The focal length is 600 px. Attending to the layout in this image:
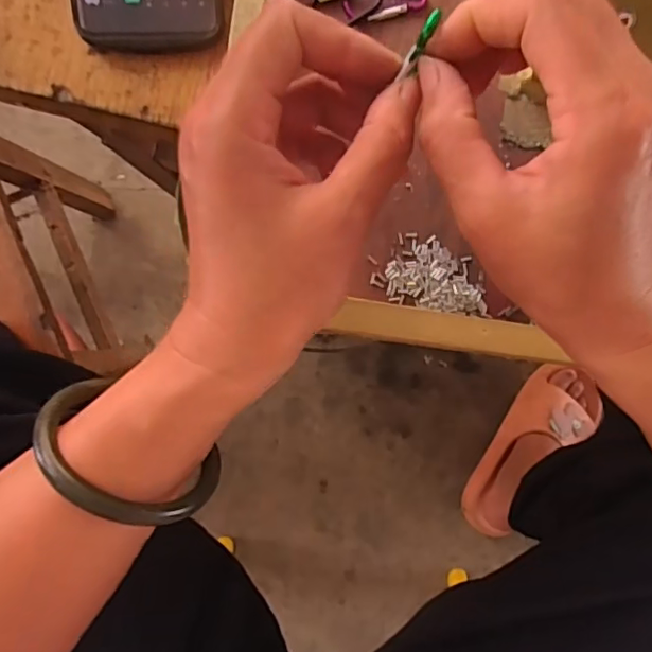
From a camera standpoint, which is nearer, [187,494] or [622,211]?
[622,211]

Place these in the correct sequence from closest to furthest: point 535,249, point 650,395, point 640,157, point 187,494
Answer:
point 640,157 < point 535,249 < point 650,395 < point 187,494

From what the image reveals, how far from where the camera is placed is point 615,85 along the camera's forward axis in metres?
0.17

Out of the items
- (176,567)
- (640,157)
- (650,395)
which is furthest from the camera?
(176,567)

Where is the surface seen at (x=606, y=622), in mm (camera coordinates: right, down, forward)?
(191, 202, 391)

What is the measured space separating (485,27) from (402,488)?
0.72 metres

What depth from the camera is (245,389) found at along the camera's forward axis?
21.8 centimetres

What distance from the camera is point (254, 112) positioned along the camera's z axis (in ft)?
0.63

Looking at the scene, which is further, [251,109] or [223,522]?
[223,522]

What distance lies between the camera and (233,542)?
0.83m

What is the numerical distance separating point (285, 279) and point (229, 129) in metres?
0.05

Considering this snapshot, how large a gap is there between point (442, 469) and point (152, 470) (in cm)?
65.9

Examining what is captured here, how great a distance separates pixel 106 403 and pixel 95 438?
0.01m

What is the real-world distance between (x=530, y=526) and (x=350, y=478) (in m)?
0.28

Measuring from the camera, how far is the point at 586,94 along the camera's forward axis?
6.64 inches

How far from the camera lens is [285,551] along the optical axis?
0.83 meters

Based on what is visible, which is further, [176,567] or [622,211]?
[176,567]

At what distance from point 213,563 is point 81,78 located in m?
0.33

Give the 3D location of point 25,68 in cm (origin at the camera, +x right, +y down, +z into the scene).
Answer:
(-16.5, -14.3, 35.1)

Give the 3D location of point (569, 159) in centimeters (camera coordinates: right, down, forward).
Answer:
(7.4, -5.0, 17.6)

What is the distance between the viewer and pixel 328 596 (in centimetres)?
82.9

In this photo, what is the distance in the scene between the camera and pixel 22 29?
0.35 m

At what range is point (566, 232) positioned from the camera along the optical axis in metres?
0.19
